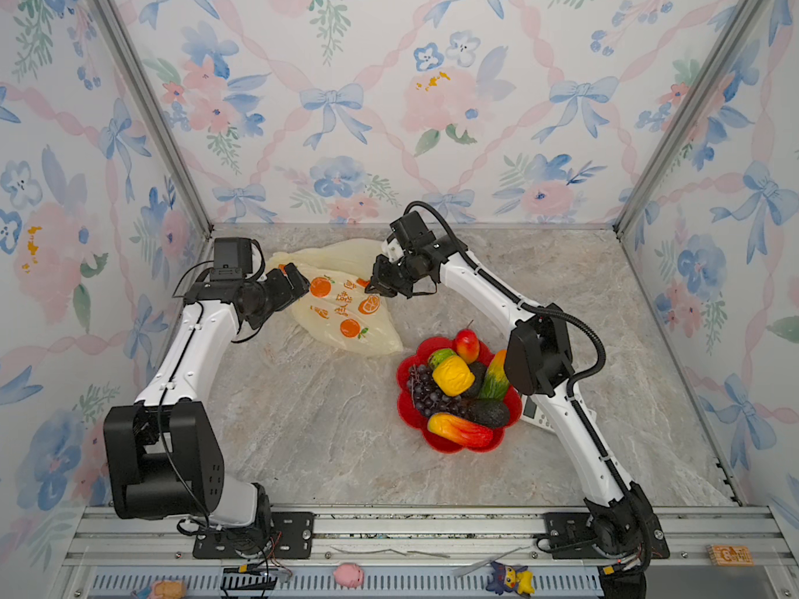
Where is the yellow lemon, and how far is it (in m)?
(454, 377), 0.833 m
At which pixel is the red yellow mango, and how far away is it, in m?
(453, 427), 0.810 m
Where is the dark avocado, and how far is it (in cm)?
(491, 412), 82.9 cm
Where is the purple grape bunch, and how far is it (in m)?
(426, 394), 0.883 m
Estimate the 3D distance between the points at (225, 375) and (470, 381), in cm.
52.5
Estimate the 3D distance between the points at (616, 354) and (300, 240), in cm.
84.5
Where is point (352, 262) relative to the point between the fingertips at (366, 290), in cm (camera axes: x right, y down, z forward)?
-3.7, -6.4, 6.2
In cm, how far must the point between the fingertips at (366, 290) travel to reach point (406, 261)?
16.2
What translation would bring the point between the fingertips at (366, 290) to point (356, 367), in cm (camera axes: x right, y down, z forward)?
-2.2, 16.9, -3.2
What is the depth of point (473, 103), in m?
1.008
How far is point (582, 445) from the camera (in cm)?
66.6
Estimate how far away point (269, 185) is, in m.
1.179
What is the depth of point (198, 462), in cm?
43.3
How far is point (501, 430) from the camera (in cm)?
82.4
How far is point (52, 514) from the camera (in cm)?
70.3
